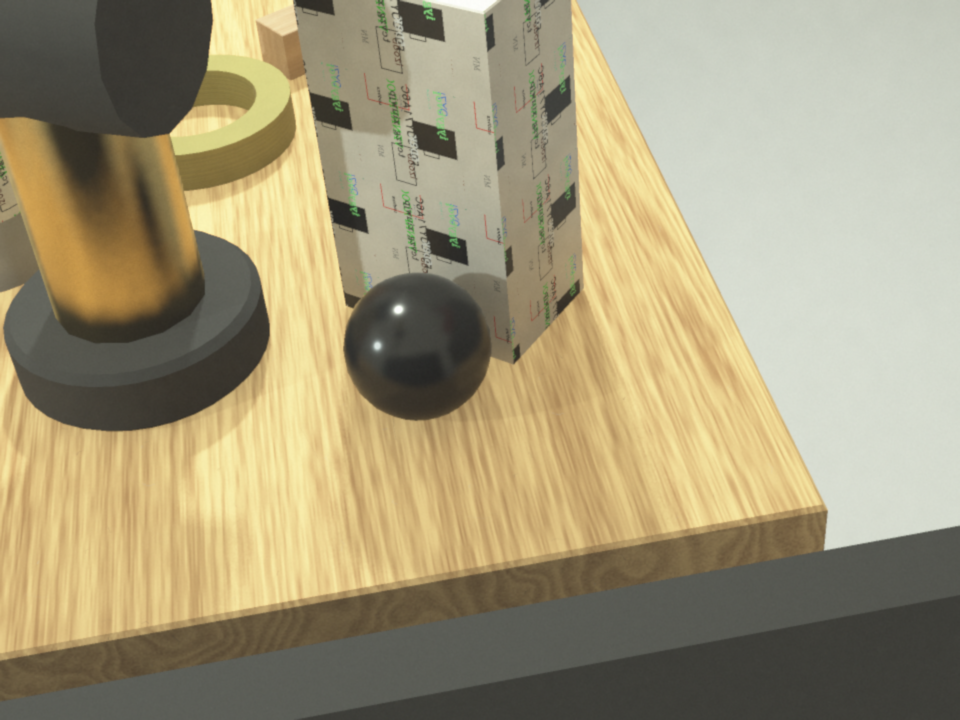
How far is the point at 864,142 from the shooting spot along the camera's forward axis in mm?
2295

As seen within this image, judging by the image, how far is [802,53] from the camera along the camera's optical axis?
99.19 inches

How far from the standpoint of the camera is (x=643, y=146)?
2.786ft

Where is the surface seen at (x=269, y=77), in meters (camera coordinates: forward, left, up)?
(0.896, 0.126, 0.169)

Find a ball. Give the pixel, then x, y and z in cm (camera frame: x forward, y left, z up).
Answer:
[417,346], at (64.1, 2.7, 0.6)

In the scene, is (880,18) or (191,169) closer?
(191,169)

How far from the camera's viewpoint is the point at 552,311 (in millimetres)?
728

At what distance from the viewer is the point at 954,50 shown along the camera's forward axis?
248.7 centimetres

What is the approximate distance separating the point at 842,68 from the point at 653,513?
6.534ft

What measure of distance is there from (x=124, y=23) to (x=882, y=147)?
1.865 m

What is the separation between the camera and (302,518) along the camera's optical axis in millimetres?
643

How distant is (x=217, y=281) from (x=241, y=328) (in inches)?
1.43

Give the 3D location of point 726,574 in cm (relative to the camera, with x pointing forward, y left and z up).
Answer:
(34.6, -5.7, -5.0)

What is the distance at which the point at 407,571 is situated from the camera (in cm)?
61.5

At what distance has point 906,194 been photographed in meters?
2.180

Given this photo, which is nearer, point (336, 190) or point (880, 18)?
point (336, 190)

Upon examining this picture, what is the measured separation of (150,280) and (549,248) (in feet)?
0.606

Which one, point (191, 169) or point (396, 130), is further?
point (191, 169)
